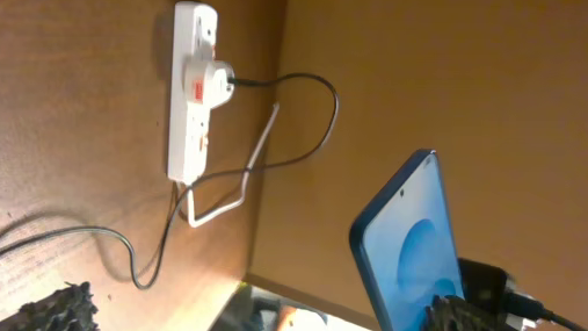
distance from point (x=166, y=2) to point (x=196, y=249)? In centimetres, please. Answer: 37cm.
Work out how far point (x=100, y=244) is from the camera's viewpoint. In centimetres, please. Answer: 36cm.
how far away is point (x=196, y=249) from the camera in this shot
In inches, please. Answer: 24in.
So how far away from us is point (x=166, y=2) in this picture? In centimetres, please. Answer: 38cm.
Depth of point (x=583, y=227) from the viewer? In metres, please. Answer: 0.72m.
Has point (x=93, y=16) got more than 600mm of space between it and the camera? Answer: No.
